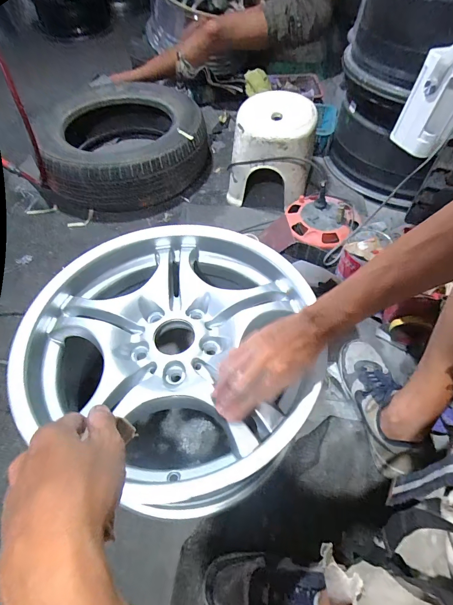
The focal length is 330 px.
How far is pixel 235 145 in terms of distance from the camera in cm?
91.9

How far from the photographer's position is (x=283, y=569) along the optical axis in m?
0.474

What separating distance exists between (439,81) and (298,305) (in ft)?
1.507

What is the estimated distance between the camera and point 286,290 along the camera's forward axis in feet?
1.909

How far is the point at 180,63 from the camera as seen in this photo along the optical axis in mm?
1216

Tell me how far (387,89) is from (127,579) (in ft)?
3.767

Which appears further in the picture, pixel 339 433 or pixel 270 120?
pixel 270 120

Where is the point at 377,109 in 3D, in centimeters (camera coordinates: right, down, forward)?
(39.5, -50.5, 86.5)

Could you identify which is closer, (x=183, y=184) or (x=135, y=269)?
(x=135, y=269)

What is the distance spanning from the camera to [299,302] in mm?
554

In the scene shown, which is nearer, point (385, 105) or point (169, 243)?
point (169, 243)

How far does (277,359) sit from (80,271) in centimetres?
39.3

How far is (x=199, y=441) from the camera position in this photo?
622 millimetres

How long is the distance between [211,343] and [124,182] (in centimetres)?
60.5

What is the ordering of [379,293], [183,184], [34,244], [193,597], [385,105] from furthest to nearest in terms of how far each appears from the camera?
[183,184] > [34,244] > [385,105] > [193,597] > [379,293]

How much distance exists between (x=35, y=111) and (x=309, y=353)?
3.651 ft

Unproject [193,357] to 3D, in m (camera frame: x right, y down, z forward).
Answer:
(-0.051, 0.086, 0.512)

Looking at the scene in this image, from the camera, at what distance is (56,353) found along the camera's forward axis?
537mm

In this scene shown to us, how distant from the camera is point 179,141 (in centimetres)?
93.1

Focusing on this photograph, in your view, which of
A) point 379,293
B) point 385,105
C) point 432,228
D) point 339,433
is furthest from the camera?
point 385,105

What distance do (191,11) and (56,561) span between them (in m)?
1.560

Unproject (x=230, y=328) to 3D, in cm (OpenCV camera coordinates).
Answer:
(0.6, 4.1, 53.1)

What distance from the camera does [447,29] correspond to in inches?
28.43
